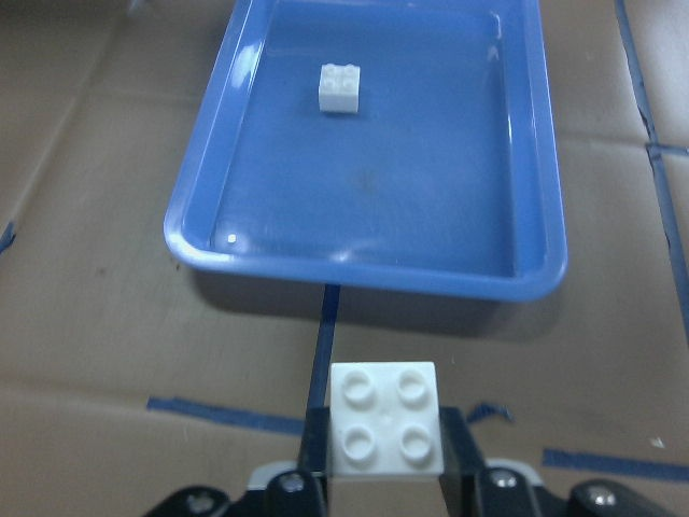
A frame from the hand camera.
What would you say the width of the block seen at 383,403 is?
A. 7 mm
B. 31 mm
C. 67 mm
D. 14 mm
B
